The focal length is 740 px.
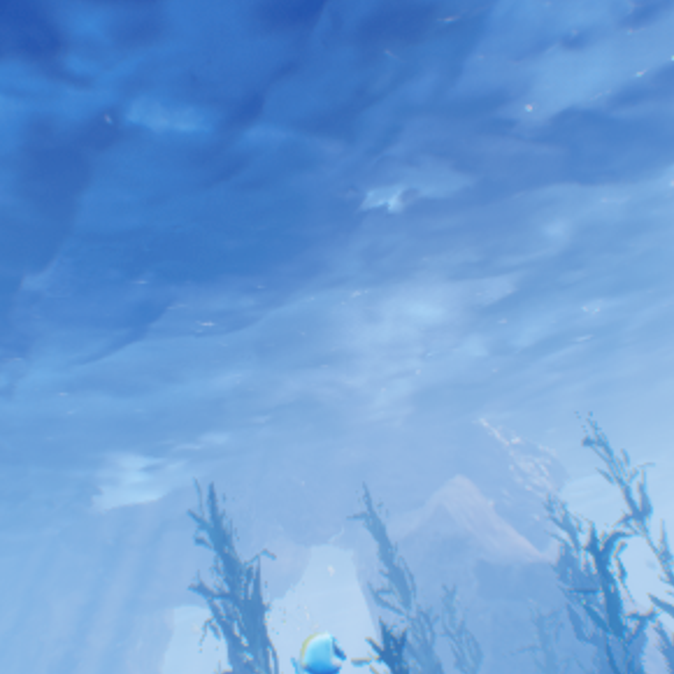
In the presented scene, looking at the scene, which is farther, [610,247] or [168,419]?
[168,419]

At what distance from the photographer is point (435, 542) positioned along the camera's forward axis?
20889mm

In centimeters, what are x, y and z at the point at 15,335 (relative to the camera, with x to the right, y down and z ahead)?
(-610, -3, 1385)

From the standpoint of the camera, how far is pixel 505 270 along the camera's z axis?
54.3ft

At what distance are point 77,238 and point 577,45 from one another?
26.6 feet

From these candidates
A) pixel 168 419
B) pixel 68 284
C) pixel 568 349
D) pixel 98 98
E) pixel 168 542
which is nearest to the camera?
pixel 98 98

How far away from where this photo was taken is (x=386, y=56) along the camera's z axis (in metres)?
10.1

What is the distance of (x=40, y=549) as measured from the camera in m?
26.9

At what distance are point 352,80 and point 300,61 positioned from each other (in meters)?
0.87

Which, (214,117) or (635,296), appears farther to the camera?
(635,296)

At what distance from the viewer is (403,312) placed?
17.1m

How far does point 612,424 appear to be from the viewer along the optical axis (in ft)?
103

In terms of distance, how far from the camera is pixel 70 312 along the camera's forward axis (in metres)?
13.6

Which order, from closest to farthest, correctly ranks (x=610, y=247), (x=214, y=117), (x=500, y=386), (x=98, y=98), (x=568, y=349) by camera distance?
(x=98, y=98) → (x=214, y=117) → (x=610, y=247) → (x=568, y=349) → (x=500, y=386)

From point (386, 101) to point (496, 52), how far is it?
1.64 metres

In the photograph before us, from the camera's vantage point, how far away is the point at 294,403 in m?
20.4

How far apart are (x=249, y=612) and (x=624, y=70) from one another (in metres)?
9.89

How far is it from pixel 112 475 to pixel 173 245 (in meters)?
11.6

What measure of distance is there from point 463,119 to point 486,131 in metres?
0.60

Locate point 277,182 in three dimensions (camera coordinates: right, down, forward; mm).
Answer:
(-958, -2465, 11832)

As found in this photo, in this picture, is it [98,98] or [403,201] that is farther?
[403,201]

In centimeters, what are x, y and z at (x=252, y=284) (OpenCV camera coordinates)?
(-166, -102, 1438)

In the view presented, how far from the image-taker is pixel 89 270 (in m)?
12.6
